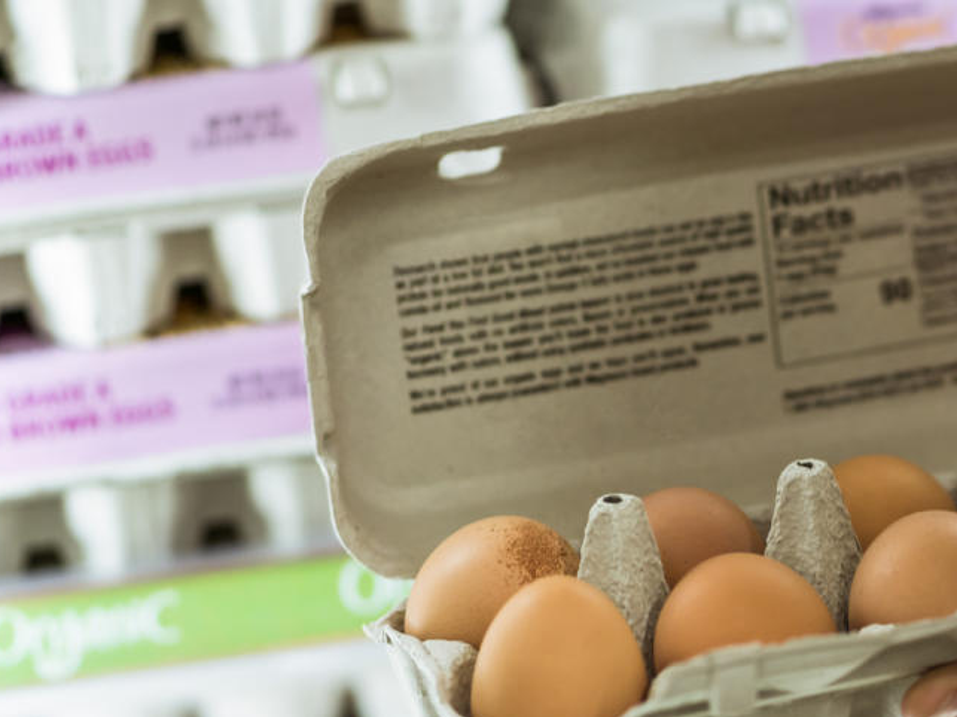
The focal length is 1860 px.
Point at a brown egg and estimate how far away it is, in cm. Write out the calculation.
Position in the image: (557, 662)
Edge pixels: (472, 693), (633, 635)
Size in pixels = √((633 − 472)² + (693 − 635)²) = 171 px
Physical size ≈ 4.4 cm
Distance from the camera = focal length × physical size ÷ size in pixels = 1860 × 4.4 ÷ 171 = 47.9 cm
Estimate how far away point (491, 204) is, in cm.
59.2
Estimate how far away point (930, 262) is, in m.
0.63
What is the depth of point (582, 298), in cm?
60.0
